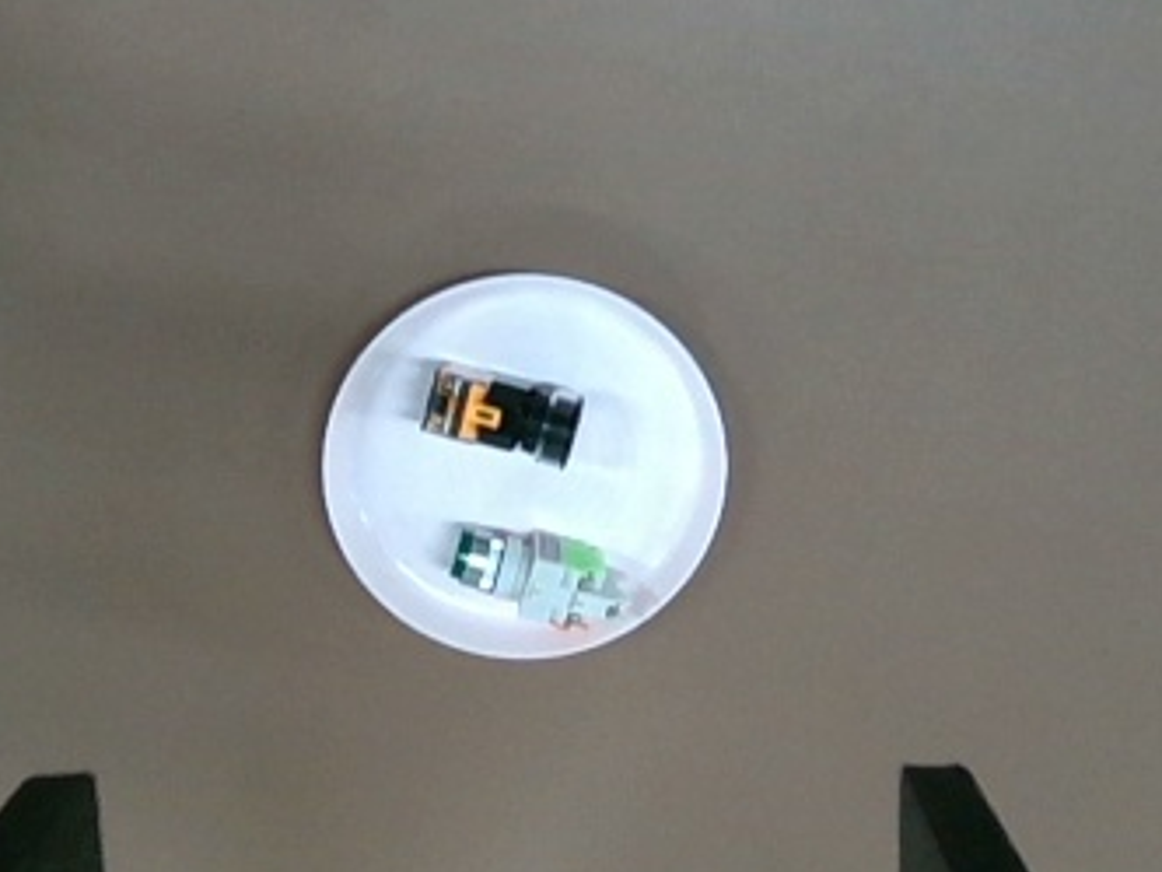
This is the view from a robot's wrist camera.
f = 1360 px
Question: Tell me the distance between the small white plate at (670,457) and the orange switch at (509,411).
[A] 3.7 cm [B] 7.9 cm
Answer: B

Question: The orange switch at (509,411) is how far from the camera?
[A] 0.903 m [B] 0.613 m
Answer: B

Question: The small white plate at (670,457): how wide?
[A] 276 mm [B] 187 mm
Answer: B

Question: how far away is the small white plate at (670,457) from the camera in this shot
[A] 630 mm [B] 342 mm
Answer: A

